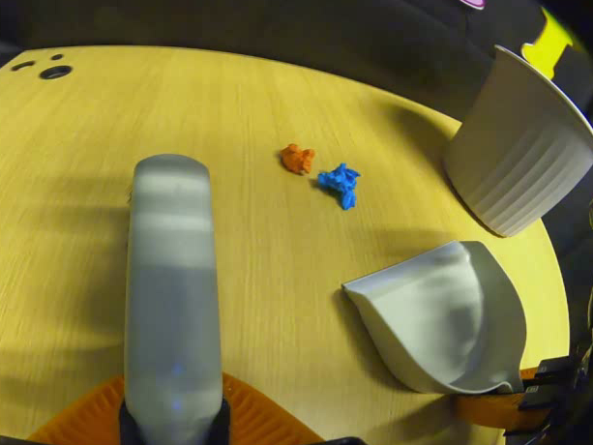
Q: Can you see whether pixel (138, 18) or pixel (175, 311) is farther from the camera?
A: Pixel (138, 18).
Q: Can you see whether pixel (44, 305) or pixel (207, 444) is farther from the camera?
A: Pixel (44, 305).
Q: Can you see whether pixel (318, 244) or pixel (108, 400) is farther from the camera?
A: Pixel (318, 244).
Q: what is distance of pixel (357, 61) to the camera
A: It's 51.9 centimetres away.
